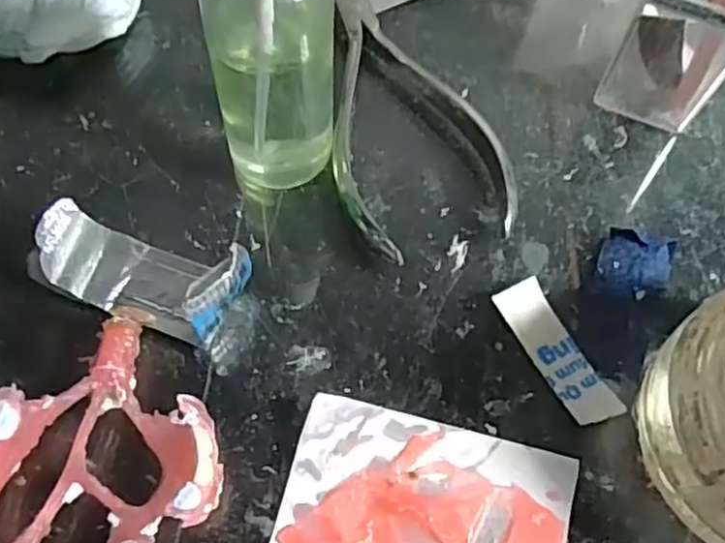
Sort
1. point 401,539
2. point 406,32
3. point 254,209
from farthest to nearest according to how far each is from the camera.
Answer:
point 406,32 → point 254,209 → point 401,539

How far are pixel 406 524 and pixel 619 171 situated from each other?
0.138 metres

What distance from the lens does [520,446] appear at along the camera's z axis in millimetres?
196

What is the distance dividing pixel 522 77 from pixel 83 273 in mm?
165

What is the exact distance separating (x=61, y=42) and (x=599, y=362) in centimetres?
20.6

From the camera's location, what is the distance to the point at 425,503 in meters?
0.188

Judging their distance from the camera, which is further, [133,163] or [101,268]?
[133,163]

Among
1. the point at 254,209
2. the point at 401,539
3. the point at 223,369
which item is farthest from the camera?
the point at 254,209

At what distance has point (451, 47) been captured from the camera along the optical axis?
0.881ft

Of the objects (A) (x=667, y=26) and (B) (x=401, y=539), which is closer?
(B) (x=401, y=539)

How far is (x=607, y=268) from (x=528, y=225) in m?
0.028

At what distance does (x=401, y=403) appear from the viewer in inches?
8.12

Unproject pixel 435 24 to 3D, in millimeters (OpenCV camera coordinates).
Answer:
(26, -90, 274)

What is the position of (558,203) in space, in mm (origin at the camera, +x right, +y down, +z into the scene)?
(63, -21, 238)

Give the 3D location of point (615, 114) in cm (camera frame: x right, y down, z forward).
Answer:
(8.6, -5.2, 25.4)

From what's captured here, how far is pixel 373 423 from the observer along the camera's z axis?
198 mm

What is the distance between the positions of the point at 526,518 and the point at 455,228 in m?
0.092

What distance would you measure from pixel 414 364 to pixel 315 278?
4.2cm

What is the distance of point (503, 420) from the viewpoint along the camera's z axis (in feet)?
0.665

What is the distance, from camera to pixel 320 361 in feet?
0.685

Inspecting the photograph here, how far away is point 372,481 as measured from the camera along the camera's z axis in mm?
191

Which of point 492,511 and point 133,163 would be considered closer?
point 492,511

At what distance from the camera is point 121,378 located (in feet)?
0.634
